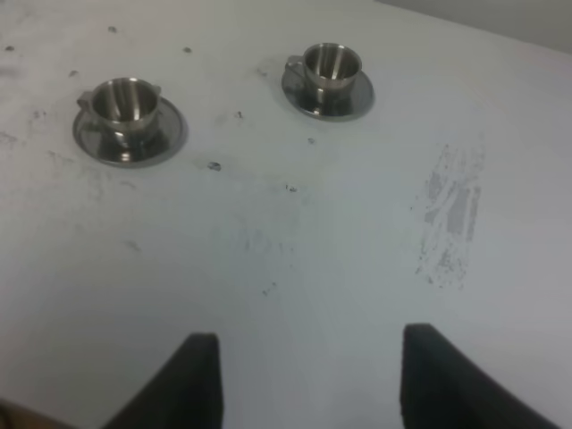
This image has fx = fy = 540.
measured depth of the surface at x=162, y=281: 40.1 cm.
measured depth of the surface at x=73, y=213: 43.1 cm.
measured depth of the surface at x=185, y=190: 45.8 cm.
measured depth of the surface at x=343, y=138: 52.0 cm.
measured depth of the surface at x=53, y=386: 34.6 cm.
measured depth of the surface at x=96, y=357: 36.1 cm.
